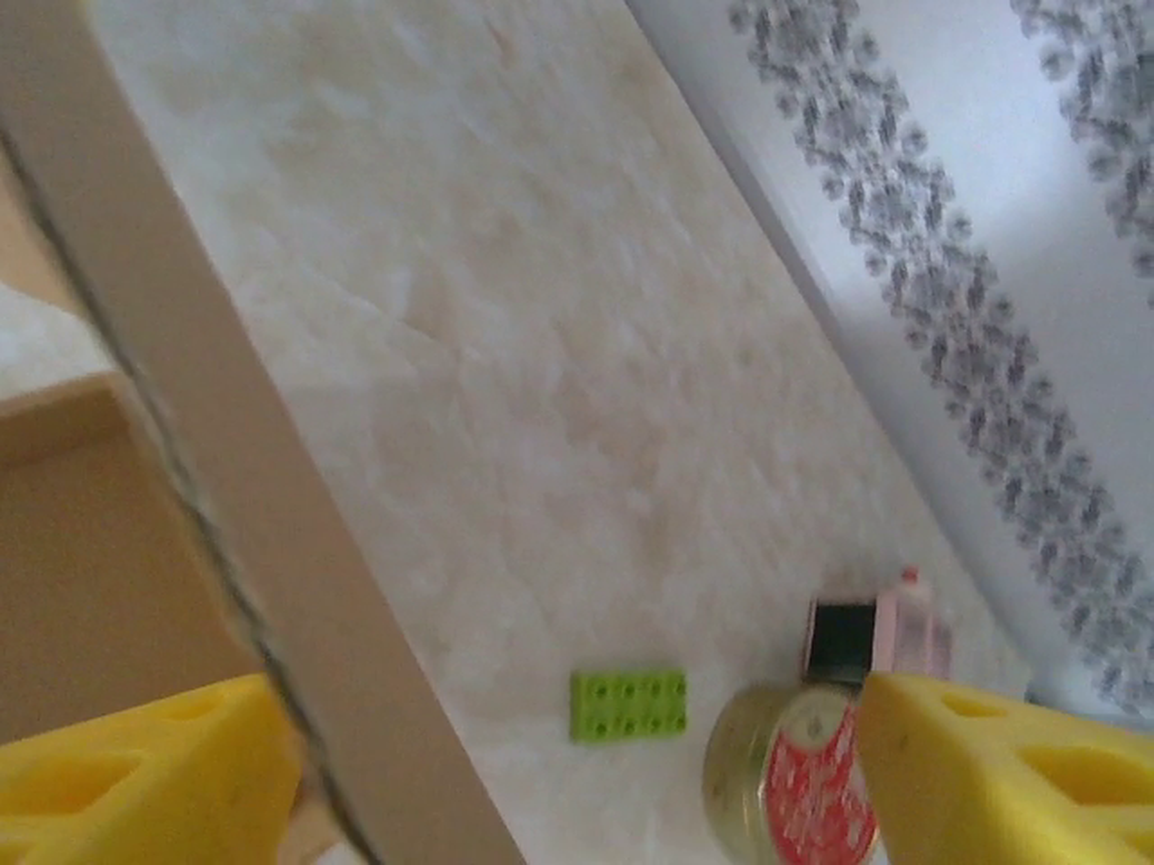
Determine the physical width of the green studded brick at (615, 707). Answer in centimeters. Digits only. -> 3.0
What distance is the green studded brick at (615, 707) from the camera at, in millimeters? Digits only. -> 329
